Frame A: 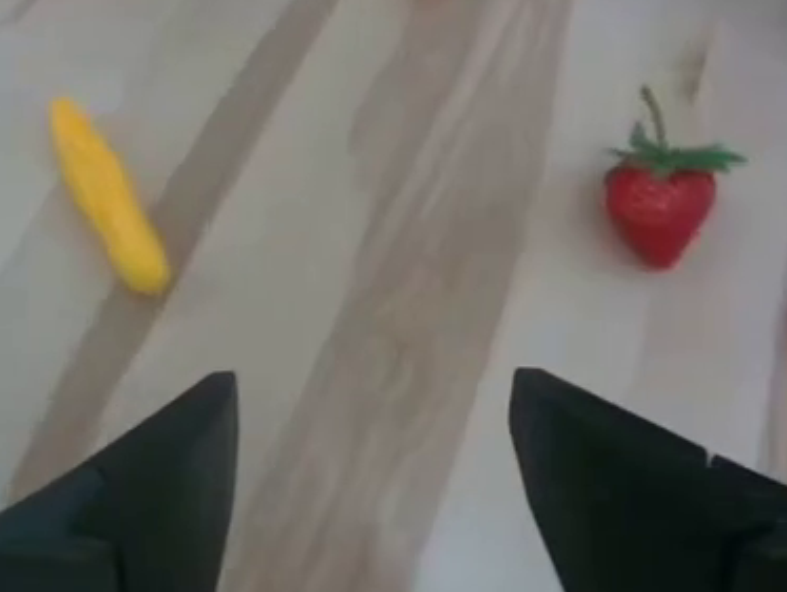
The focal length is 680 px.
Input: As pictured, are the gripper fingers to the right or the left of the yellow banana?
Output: right
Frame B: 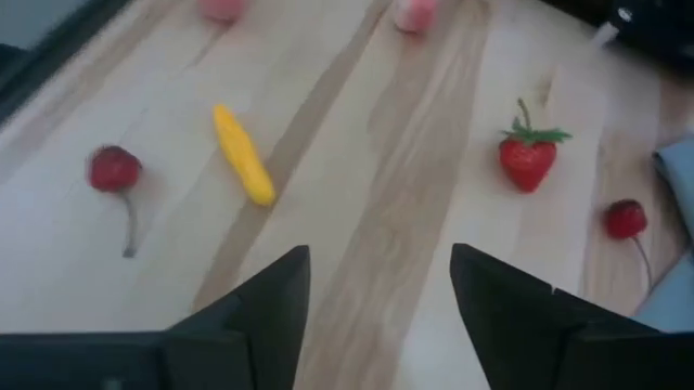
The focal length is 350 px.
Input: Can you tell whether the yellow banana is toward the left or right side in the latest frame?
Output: left
